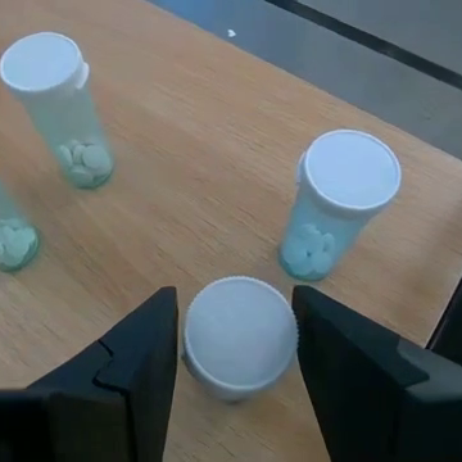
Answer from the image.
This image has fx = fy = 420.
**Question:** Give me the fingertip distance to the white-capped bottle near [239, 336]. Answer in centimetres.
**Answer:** 1.8 centimetres.

